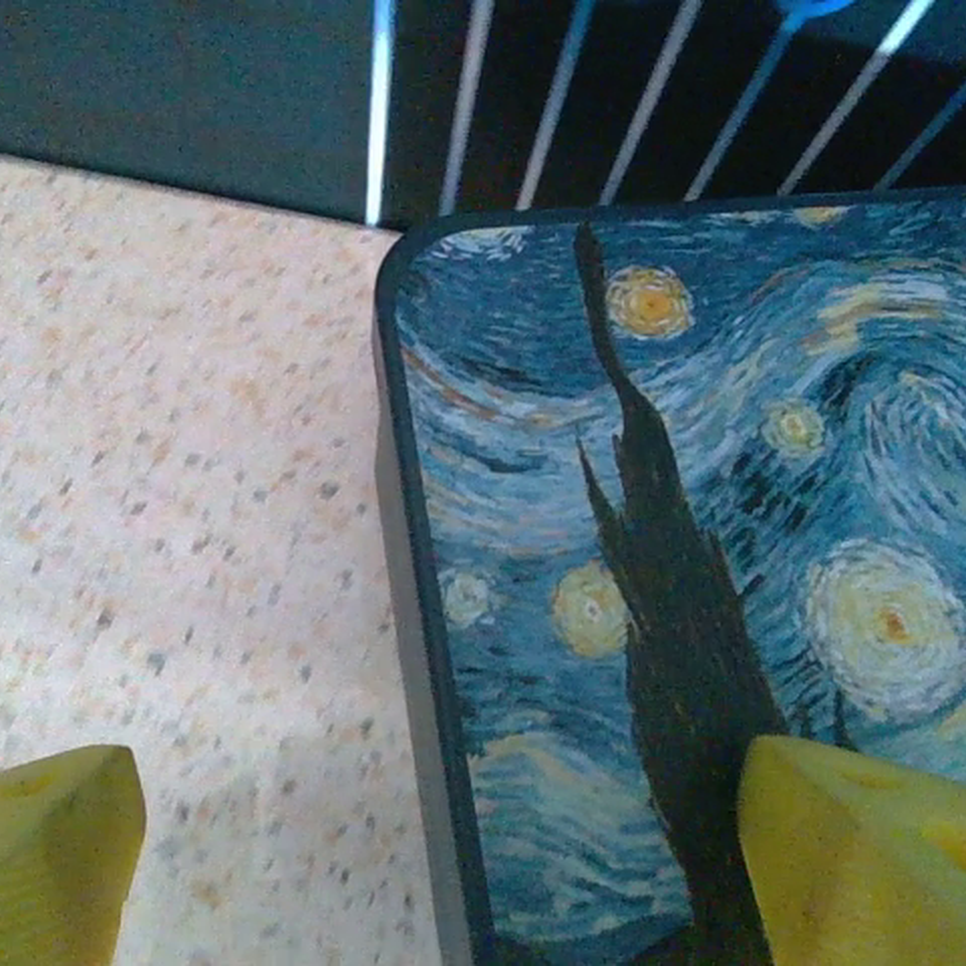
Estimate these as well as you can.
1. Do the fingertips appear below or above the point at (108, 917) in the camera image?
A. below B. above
B
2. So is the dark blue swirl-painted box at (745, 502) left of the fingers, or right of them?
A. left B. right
B
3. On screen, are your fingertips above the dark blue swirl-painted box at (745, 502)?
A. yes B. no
B
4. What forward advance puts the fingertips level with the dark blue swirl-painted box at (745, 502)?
2.5 cm.
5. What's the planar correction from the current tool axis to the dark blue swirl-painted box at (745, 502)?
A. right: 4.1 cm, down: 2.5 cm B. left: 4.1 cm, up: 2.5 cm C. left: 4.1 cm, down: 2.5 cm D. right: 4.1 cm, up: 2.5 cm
D
